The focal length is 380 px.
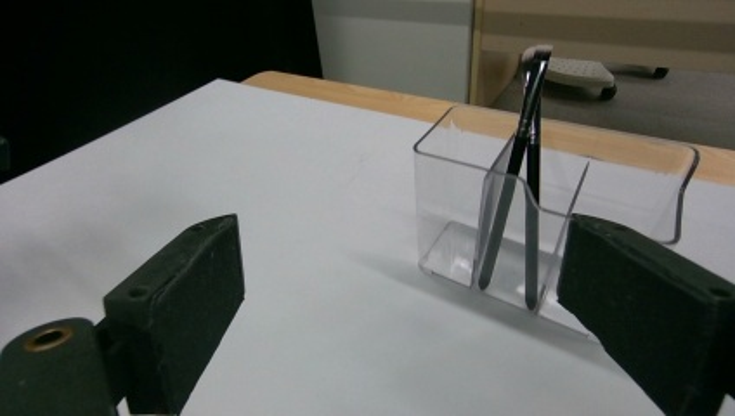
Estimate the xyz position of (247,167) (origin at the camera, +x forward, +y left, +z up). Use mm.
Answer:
(404, 128, 43)

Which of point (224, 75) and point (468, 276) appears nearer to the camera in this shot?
point (468, 276)

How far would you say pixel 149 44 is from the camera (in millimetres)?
1247

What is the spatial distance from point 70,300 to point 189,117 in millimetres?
307

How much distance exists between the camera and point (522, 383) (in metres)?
0.204

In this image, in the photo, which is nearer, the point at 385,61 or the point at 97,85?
the point at 97,85

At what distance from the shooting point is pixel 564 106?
5.306 feet

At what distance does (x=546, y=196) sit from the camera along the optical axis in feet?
0.800

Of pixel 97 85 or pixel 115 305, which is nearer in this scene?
pixel 115 305

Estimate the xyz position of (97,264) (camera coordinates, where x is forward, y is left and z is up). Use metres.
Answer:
(0.314, 0.226, -0.048)

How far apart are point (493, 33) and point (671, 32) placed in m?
0.517

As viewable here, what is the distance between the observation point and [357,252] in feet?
0.960

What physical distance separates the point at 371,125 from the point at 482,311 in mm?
268

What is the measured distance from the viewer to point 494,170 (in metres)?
0.188

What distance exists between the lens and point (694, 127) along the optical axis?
4.571 ft

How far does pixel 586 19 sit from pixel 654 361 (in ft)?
4.621

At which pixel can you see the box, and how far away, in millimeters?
(640, 189), 209 millimeters

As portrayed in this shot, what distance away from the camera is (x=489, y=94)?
1.647 meters
